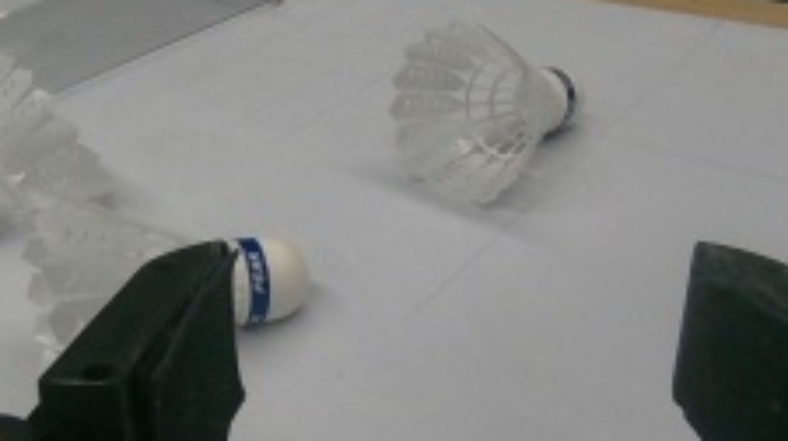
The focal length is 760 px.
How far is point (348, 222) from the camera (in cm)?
27.5
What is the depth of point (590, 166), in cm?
29.4
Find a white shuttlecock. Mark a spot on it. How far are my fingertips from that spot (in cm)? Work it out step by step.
Where the fingertips would meet: pixel (457, 320), depth ≈ 11.2 cm
White shuttlecock: pixel (485, 103), depth ≈ 27.9 cm
Ahead = object depth − fingertip depth = 27.9 − 11.2 = 16.7 cm
Right of the fingertips ≈ 2.3 cm
Down from the fingertips ≈ -7.0 cm
Straight-line distance = √(ahead² + right² + down²) = √(16.7² + 2.3² + (-7.0)²) = 18.3 cm
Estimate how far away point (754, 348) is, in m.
0.088
